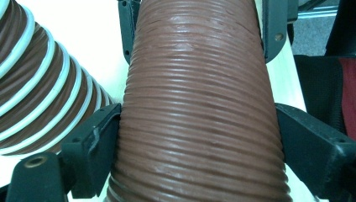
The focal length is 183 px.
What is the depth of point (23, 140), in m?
0.112
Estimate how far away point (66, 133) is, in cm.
13.0
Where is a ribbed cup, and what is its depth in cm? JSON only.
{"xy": [201, 104], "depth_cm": 6.0}
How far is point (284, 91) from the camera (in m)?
0.184
